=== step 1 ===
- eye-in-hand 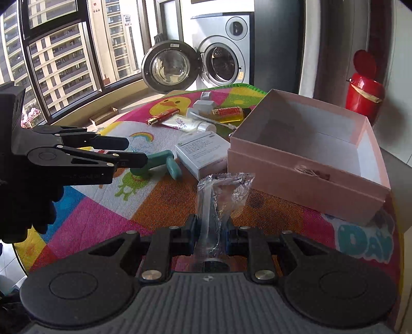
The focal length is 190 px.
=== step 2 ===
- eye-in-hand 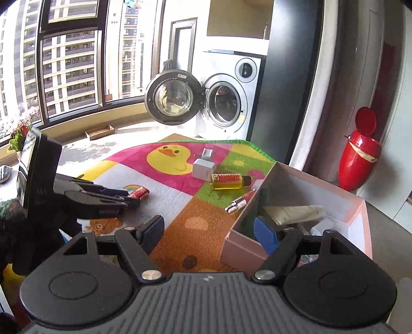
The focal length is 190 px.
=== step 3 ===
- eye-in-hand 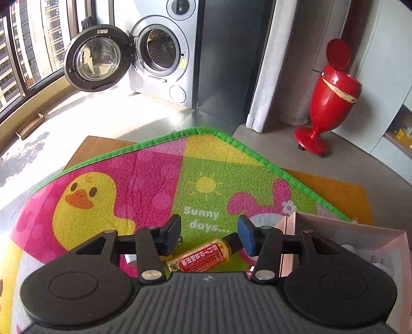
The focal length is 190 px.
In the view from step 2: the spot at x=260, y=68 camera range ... 1133 mm
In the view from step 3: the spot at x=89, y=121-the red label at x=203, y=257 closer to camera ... the red label at x=203, y=257
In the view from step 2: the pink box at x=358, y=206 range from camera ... 281 mm
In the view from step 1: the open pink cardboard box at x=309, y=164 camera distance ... 180 mm
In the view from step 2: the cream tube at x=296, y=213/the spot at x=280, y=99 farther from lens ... the spot at x=280, y=99
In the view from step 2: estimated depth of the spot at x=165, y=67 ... 1844 mm
